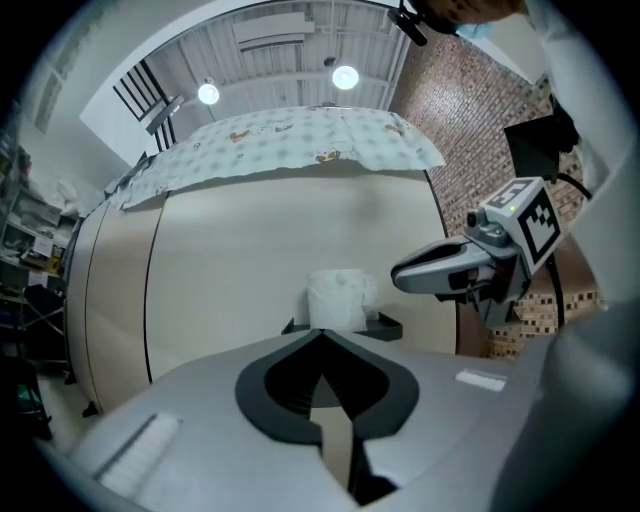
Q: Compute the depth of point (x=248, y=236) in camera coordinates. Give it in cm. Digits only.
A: 34.0
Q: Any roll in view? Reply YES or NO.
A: YES
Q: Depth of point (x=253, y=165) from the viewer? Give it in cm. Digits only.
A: 37.9
